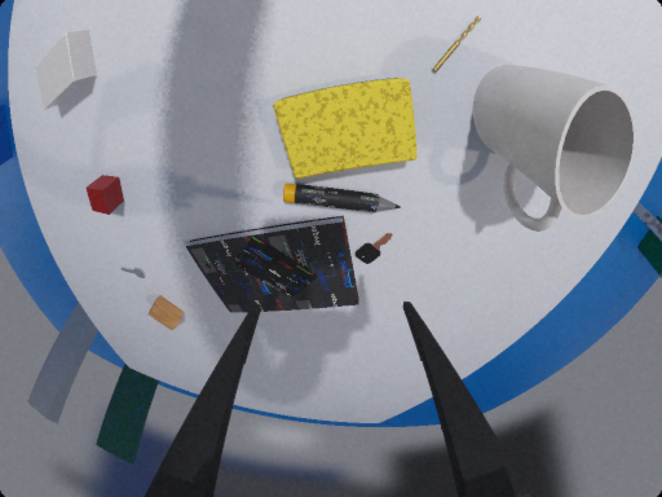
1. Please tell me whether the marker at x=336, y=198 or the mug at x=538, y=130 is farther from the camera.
marker
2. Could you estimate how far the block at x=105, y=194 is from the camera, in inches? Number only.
7.9
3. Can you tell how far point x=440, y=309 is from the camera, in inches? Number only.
13.6
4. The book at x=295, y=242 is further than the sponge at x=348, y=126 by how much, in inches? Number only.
3.5
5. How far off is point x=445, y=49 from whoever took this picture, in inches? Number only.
5.6
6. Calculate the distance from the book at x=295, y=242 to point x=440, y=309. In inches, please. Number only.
9.3
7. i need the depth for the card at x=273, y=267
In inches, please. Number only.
11.0
